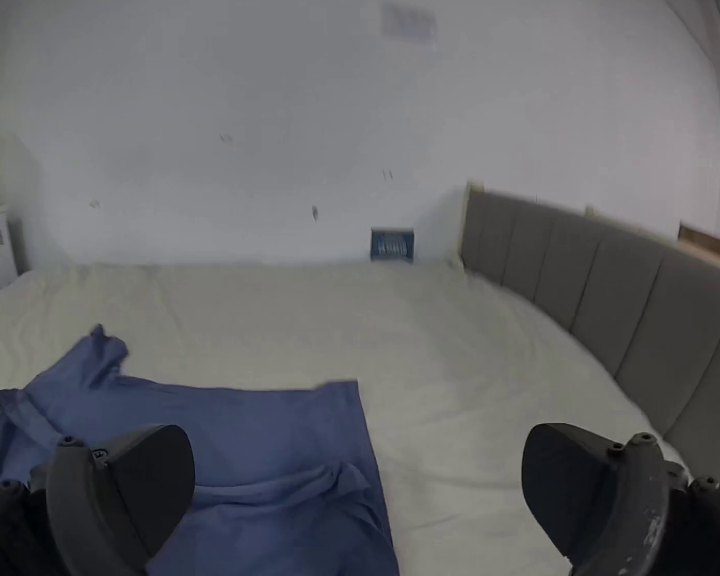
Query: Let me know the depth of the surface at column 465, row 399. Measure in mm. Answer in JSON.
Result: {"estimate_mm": 464}
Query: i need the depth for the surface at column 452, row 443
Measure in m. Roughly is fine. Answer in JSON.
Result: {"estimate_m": 0.38}
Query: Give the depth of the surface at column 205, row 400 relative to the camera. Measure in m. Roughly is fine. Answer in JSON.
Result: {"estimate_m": 0.42}
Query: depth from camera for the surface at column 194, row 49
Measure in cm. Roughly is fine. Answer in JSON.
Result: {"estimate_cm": 74}
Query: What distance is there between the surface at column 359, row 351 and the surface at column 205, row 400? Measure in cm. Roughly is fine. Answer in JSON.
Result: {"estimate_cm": 32}
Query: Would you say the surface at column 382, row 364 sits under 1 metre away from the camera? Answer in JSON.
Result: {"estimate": true}
